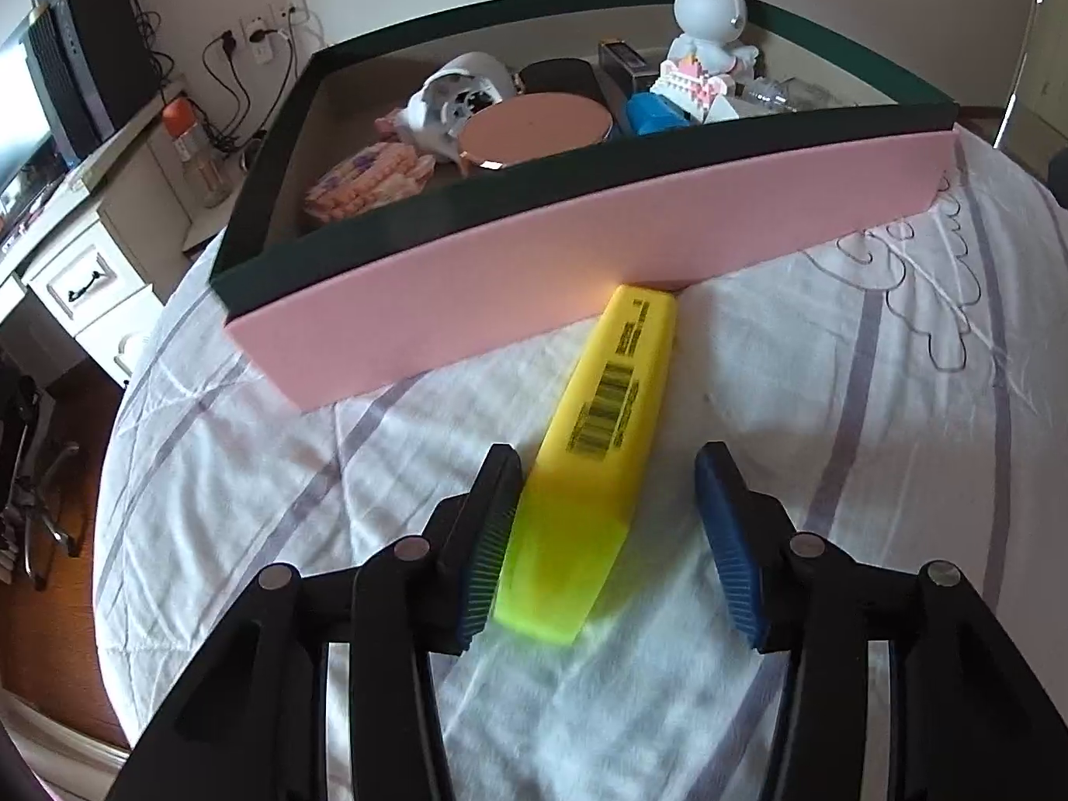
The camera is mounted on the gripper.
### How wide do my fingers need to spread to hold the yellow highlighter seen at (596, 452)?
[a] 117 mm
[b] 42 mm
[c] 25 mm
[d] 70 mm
[c]

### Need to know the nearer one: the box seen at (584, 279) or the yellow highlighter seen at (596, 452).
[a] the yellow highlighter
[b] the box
[a]

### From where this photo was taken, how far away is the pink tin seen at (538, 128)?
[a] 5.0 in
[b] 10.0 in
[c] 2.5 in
[a]

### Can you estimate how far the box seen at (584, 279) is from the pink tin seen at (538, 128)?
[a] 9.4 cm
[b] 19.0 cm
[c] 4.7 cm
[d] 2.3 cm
[c]

